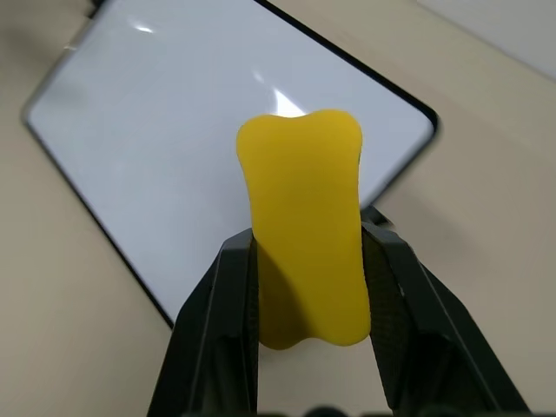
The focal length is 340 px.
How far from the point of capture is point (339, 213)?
90mm

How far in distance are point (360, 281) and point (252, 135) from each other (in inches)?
1.89

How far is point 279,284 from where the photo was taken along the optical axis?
8.9 cm

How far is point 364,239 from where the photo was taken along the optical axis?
0.298 feet

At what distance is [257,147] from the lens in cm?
9.4

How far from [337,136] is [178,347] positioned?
6.5 cm

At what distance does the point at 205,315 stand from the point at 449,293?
0.157ft

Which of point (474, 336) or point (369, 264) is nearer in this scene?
point (474, 336)

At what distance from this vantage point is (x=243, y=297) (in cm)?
6.6

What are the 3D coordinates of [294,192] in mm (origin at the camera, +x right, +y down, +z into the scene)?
(5, -4, 92)

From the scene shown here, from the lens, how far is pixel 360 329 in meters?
0.086

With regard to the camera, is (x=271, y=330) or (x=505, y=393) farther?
(x=271, y=330)

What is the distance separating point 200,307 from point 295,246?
0.033 meters

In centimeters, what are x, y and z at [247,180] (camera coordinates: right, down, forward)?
(-0.7, -0.8, 9.3)

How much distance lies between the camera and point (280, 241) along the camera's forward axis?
0.090 m

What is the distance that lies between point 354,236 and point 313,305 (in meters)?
0.021

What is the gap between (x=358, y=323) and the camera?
86 mm

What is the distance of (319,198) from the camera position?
91 millimetres

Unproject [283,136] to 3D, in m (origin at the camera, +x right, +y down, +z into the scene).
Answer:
(0.003, -0.020, 0.094)

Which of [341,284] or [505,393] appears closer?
[505,393]
